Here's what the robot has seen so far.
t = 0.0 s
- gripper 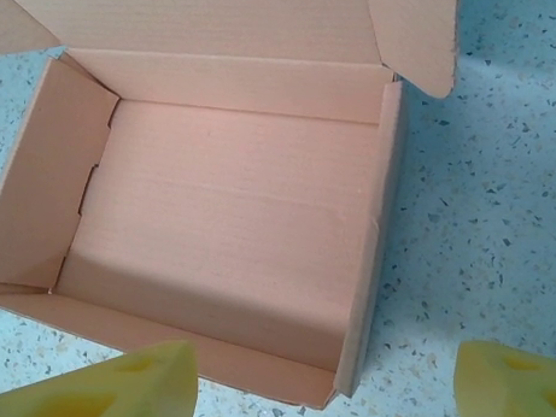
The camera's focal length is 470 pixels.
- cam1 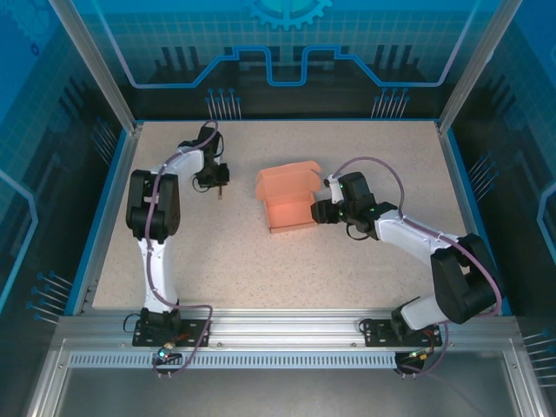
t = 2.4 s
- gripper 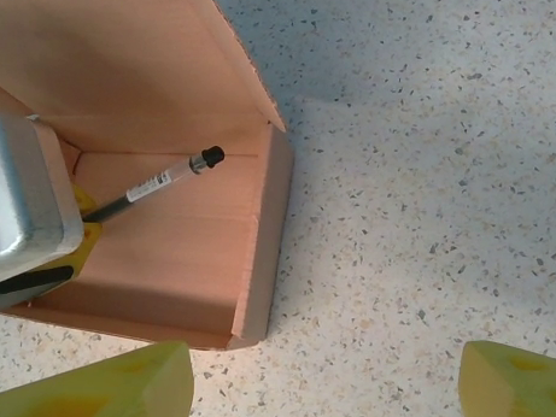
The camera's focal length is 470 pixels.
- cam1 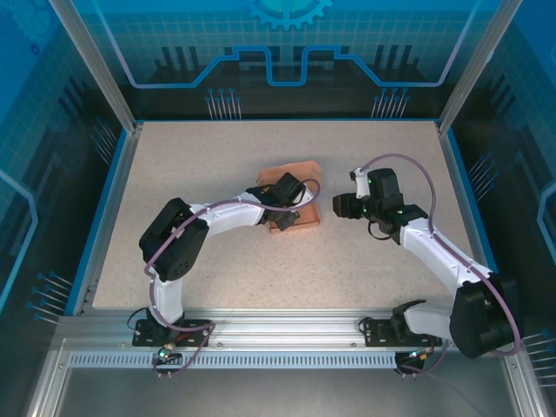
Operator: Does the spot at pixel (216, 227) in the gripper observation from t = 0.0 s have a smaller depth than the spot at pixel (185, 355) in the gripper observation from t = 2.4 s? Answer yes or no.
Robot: no
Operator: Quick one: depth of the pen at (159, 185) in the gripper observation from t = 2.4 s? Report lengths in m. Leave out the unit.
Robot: 0.226
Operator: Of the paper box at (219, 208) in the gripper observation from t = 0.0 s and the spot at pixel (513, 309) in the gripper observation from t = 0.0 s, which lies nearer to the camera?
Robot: spot at pixel (513, 309) in the gripper observation from t = 0.0 s
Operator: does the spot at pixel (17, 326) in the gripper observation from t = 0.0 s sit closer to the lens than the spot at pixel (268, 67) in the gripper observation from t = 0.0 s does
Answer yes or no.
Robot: no
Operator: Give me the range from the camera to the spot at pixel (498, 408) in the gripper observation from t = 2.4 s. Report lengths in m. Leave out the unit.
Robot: 0.073
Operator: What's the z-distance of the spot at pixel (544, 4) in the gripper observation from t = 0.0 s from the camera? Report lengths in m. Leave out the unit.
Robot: 0.180
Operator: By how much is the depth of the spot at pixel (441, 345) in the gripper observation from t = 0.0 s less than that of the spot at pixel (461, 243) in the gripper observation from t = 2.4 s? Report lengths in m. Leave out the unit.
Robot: 0.054
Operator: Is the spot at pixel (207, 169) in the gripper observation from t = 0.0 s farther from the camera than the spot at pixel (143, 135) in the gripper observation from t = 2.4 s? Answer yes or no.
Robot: no
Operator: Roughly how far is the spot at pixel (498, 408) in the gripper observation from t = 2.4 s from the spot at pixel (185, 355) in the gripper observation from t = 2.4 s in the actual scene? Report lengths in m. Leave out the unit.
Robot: 0.056
